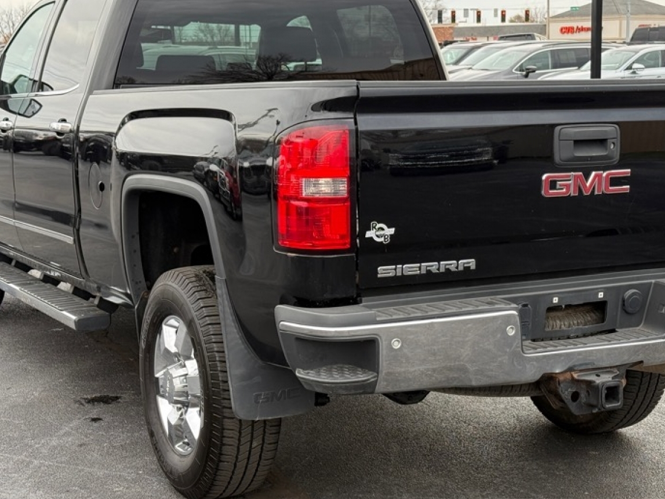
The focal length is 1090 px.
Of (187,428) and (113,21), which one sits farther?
(113,21)

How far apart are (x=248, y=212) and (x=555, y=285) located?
110 centimetres

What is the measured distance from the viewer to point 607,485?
439cm

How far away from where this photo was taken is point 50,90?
5726mm

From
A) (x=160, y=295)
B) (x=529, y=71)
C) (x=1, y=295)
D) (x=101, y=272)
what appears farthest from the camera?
(x=529, y=71)

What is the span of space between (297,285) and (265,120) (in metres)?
0.56

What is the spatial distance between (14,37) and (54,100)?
1424 millimetres

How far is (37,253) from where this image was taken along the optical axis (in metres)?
5.95

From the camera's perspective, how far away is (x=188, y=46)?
525cm

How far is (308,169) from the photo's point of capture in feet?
11.3

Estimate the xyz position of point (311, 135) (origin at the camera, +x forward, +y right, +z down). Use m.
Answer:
(3.44, -0.07, -0.36)

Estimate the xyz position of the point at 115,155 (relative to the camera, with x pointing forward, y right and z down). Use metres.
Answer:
(4.63, -0.92, -0.40)

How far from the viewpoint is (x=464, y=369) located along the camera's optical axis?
349 centimetres

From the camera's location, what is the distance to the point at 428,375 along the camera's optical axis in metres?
3.47

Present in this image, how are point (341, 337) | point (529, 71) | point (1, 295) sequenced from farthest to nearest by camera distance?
point (529, 71) > point (1, 295) > point (341, 337)

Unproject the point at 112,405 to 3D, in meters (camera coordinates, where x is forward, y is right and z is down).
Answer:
(5.53, -1.11, 0.78)

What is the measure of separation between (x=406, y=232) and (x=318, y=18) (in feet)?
7.60

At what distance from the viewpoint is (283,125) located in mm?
3511

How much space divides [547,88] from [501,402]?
7.52ft

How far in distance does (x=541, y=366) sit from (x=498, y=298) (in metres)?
0.27

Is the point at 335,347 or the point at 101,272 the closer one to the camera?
the point at 335,347

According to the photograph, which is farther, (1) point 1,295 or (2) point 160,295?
(1) point 1,295

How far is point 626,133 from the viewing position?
382 centimetres
